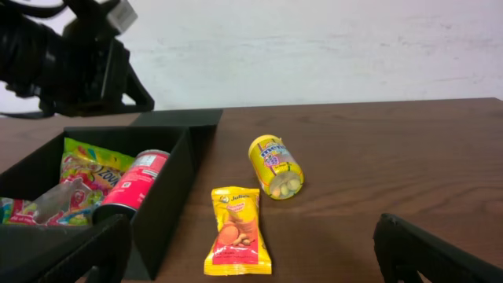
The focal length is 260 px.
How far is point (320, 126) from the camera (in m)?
0.512
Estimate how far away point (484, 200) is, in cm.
32.2
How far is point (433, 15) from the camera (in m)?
0.503
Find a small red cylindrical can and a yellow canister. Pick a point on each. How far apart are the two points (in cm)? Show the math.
Small red cylindrical can: at (122, 200), depth ≈ 25.8 cm
Yellow canister: at (278, 170), depth ≈ 31.2 cm
Gap across the image ≈ 16.6 cm
Depth gap = 31.2 - 25.8 = 5.4 cm
Straight-line distance = √(gap across the image² + depth gap²) = √(16.6² + 5.4²) = 17.5 cm
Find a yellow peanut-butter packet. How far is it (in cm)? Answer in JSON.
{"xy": [238, 256], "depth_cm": 24.9}
